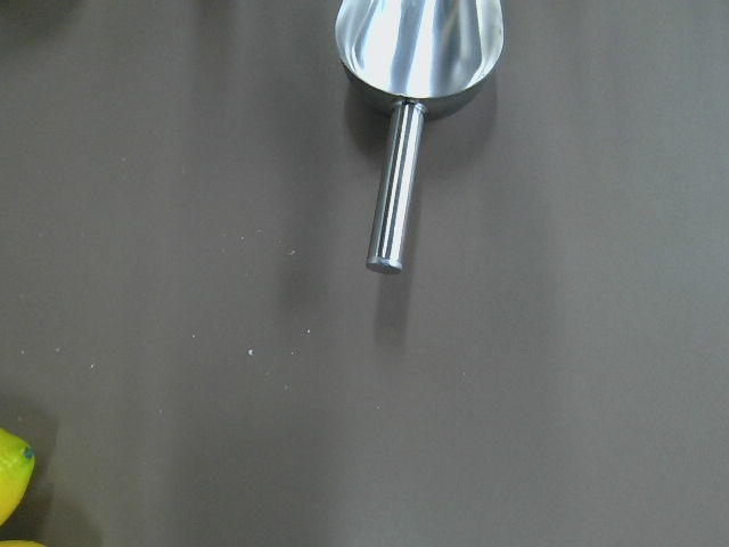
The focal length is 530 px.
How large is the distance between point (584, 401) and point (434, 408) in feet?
0.285

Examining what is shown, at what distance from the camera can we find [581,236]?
0.319m

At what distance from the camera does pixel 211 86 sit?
1.125 ft

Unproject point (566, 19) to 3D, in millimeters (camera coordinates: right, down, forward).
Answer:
(129, -162, 338)

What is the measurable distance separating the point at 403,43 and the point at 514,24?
0.264 feet

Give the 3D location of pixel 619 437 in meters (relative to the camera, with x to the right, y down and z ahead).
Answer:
(0.145, 0.095, 0.301)

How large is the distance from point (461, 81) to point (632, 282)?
0.510 feet

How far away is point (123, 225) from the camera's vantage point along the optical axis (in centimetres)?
33.2

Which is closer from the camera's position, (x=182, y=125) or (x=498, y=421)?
(x=498, y=421)

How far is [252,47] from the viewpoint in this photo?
1.134ft

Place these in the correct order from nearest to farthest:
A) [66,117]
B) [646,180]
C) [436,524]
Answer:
[436,524]
[646,180]
[66,117]

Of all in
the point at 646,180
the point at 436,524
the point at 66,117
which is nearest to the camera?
the point at 436,524

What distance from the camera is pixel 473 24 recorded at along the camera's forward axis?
311mm

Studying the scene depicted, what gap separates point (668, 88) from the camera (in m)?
0.329

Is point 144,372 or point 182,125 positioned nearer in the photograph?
point 144,372

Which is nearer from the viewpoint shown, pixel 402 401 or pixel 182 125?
pixel 402 401

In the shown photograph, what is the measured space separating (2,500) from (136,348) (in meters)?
0.101

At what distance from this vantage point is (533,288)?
31.5 centimetres

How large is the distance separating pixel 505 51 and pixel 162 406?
307 mm

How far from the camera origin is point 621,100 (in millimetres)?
329

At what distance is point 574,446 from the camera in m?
0.302

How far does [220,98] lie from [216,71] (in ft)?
0.063

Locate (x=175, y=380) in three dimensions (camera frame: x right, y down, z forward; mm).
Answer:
(-114, 65, 317)
